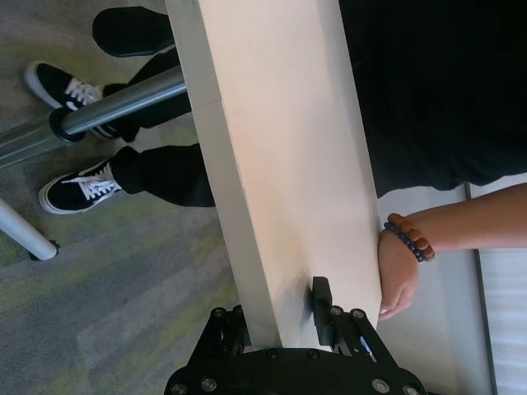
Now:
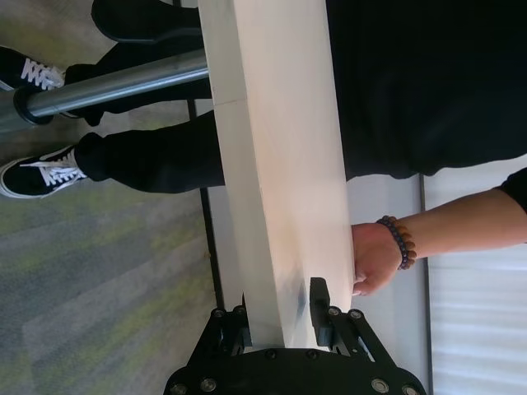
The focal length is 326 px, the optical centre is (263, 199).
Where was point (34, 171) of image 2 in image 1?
[74, 187]
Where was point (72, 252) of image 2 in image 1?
[116, 262]
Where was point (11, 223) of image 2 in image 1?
[58, 238]
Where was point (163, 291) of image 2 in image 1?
[205, 295]
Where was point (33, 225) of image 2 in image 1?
[77, 239]
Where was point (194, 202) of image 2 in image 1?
hidden
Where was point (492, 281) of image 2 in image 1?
out of view
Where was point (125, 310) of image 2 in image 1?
[170, 316]
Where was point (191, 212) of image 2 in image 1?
hidden
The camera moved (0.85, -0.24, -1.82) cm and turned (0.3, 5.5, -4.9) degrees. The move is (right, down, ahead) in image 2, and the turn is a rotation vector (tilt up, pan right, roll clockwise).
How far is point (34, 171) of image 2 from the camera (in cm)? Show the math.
Same point in image 1: (74, 187)
Lens distortion: small
Corrected for the turn = (74, 187) rotated by (-0.3, -5.5, 4.9) degrees = (31, 169)
Parallax in x = 31 - 34 = -3 px, too small to triangulate
Depth by eye ~ 79.9 cm
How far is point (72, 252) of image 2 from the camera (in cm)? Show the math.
Same point in image 1: (116, 262)
Lens distortion: small
Corrected for the turn = (116, 262) rotated by (-0.3, -5.5, 4.9) degrees = (71, 252)
Parallax in x = 71 - 72 = -1 px, too small to triangulate
Depth by eye ~ 94.3 cm
